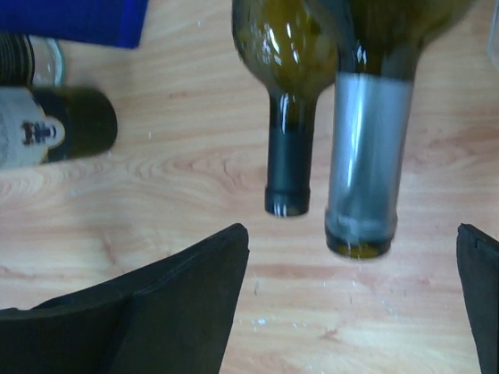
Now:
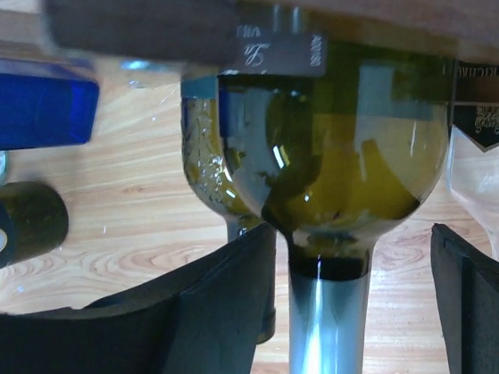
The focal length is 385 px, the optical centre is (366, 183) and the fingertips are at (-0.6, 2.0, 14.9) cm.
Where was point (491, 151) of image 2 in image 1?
out of view
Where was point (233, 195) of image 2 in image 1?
[280, 62]
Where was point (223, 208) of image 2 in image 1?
[271, 77]
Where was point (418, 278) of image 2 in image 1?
[448, 181]
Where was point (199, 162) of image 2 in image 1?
[248, 25]
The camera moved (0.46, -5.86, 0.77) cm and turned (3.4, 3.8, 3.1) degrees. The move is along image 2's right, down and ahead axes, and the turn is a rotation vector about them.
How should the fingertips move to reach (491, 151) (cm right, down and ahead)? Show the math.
Same point in image 1: out of view, so can't triangulate
Depth ≈ 17.2 cm
Right of the camera = (x - centre x) × depth / focal length = (491 - 366) × 17.2 / 385 = 5.6 cm
Down from the camera = (y - centre y) × depth / focal length = (151 - 183) × 17.2 / 385 = -1.4 cm
Offset = (right, down, depth) - fingertips = (5.6, -1.4, 17.2) - (-0.6, 2.0, 14.9) = (6.2, -3.4, 2.3) cm
Between the fingers? no
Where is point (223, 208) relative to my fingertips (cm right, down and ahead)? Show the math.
Same point in image 1: (271, 77)
Lens distortion: small
Corrected for the turn = (271, 77) rotated by (-3.4, -3.8, -3.1) degrees = (240, 105)
Disparity in y = 105 - 208 = -103 px
Pixels from centre = 105 - 183 = -78 px
Depth = (focal length × move down - pixels from centre × move ahead) / disparity = (385 × (-5.86) - (-78) × 0.77) / (-103) = (-2256.1 - (-60.06)) / (-103) = -2196.04 / (-103) = 21.3 cm
Right of the camera = (x - centre x) × depth / focal length = (223 - 366) × 21.3 / 385 = -7.9 cm
Down from the camera = (y - centre y) × depth / focal length = (208 - 183) × 21.3 / 385 = 1.4 cm
Offset = (right, down, depth) - fingertips = (-7.9, 1.4, 21.3) - (-0.6, 2.0, 14.9) = (-7.3, -0.6, 6.4) cm
Between the fingers? no
